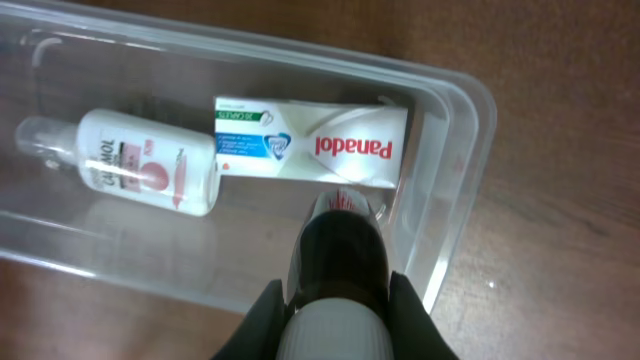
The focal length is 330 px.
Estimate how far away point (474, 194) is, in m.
0.239
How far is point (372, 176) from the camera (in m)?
0.207
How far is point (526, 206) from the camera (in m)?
0.237
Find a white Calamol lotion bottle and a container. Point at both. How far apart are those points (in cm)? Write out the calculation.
White Calamol lotion bottle: at (143, 159), depth ≈ 22.4 cm
Container: at (90, 58), depth ≈ 24.4 cm
Difference across the image ≈ 9.3 cm
Depth difference = 24.4 - 22.4 = 2.0 cm
Straight-line distance = √(difference across the image² + depth difference²) = √(9.3² + 2.0²) = 9.5 cm
